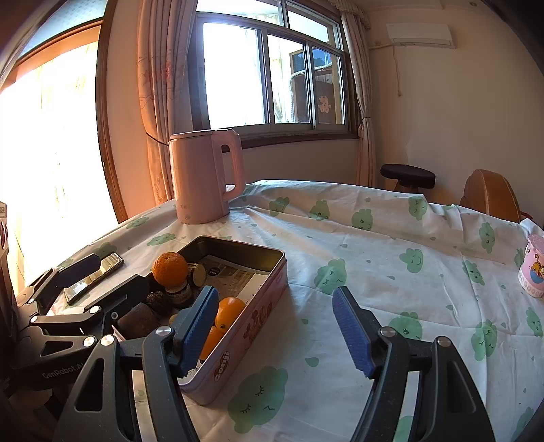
which is nearer, pixel column 125, row 328 or pixel column 359, row 231 pixel column 125, row 328
Range to pixel column 246, row 145 (inches)? Round it. Just the number. 51
How far off is pixel column 385, row 377 from whoever took this picture (inches)? Round it. Just the number. 2
Which of the two, pixel column 255, row 82 or pixel column 292, row 125, is further from the camera? pixel column 292, row 125
Compute the depth of pixel column 209, row 370 in camera coordinates. Measure in inches. Round it. Just the number. 5
Not the pixel distance, the real one: how far is pixel column 209, row 370 from pixel column 292, row 125 (inches)? Round it. Just the number. 69
